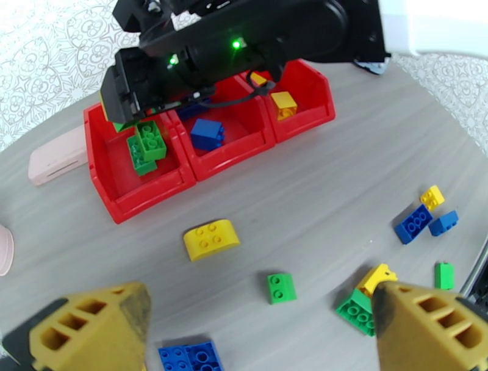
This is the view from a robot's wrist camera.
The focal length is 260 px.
Ranked by vertical place in the image, with rank 1 nearest the top edge, which of the green lego at pixel (354, 309) or the yellow lego at pixel (214, 237) has the lower-numbered rank?
1: the green lego
2: the yellow lego
2
Suppose a hand passes sideways just in front of the lens, blocking the yellow brick at pixel (380, 273) earlier than the yellow lego at pixel (214, 237). From which side, right or left, did it enter?
1: left
2: right
2
Seen from the camera, is the motion right or left when the hand shifts sideways from where the yellow lego at pixel (214, 237) is to where the blue brick at pixel (419, 219) is?
1: left
2: right
2
If someone viewed this photo upside down, would the green lego at pixel (354, 309) look lower than the yellow lego at pixel (214, 237) to them?
1: no
2: yes
1
